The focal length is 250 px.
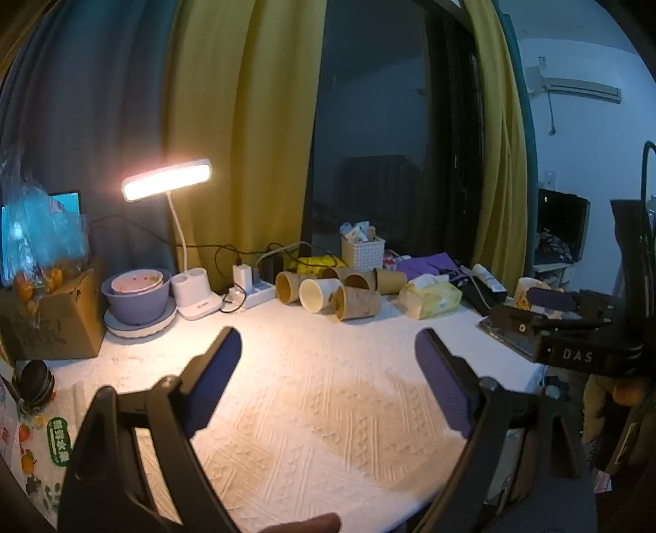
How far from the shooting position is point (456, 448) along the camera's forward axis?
0.211 meters

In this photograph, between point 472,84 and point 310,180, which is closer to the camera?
point 310,180

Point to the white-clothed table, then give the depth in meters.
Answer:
[312, 410], 0.287 meters

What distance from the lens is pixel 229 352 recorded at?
0.330 feet

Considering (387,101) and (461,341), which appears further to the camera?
(387,101)

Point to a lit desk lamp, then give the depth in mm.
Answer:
(168, 181), 321 mm

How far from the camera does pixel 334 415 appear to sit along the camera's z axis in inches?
10.98

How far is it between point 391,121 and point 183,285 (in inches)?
40.67

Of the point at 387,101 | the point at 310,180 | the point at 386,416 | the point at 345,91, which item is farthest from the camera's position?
the point at 387,101

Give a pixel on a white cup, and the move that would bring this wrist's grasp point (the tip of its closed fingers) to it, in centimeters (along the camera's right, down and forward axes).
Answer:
[319, 293], offset (-1.5, 2.3, 38.5)

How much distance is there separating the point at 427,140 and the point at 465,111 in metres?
0.268

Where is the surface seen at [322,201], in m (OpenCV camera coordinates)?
(-0.015, -0.211, 0.814)

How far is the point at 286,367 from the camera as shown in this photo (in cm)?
36.6

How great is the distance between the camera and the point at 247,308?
536 millimetres

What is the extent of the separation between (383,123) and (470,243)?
0.700m

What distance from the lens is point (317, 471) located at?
0.199m

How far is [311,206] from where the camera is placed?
704mm

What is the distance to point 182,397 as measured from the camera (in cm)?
6.8

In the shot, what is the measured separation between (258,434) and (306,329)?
25.2 centimetres

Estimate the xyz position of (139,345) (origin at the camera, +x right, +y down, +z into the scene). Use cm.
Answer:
(-34.4, 14.6, 35.1)

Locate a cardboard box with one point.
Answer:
(53,320)

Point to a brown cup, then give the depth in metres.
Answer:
(358, 302), 0.484 metres
